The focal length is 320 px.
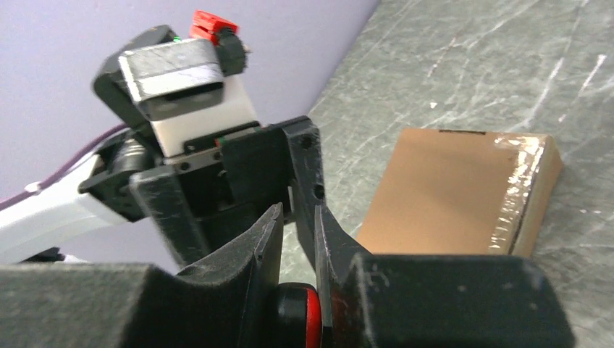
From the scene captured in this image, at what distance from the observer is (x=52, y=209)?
0.900 ft

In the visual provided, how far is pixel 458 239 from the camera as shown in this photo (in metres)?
0.332

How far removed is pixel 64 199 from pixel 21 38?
413 mm

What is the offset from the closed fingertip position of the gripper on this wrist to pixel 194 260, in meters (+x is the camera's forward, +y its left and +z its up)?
(0.034, 0.063, -0.033)

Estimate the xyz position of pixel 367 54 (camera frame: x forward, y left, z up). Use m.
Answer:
(0.709, -0.124, 0.268)

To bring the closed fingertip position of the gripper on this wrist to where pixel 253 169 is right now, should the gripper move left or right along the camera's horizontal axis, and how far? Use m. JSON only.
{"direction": "left", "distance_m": 0.031}

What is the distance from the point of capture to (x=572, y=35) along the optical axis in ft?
1.320

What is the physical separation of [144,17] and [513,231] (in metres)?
0.660

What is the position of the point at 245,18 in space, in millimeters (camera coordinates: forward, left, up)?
(652, 139, 321)

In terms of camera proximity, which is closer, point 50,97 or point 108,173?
point 108,173

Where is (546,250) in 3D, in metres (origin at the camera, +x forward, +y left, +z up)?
(0.328, -0.247, -0.082)

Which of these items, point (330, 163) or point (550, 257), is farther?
point (330, 163)

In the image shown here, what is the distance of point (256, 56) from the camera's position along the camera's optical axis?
692mm

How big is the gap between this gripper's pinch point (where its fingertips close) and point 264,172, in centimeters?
6.1

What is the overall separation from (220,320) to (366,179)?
51.0cm

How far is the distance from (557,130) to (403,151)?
0.179m

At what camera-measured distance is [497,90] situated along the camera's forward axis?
0.446 meters

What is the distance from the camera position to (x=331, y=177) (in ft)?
2.020

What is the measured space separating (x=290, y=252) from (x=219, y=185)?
17.38 inches

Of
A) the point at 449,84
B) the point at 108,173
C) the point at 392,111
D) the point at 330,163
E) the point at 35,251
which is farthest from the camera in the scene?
the point at 330,163

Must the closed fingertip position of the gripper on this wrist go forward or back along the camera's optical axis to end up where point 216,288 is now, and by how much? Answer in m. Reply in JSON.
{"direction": "back", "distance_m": 0.103}

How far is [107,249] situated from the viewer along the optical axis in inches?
26.97

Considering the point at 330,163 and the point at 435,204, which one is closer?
the point at 435,204

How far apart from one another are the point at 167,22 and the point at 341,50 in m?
0.401

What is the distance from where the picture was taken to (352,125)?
63.8 centimetres

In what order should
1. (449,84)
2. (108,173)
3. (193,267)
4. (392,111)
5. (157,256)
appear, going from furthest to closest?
(157,256) → (392,111) → (449,84) → (108,173) → (193,267)

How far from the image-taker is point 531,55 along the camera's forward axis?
1.410 feet
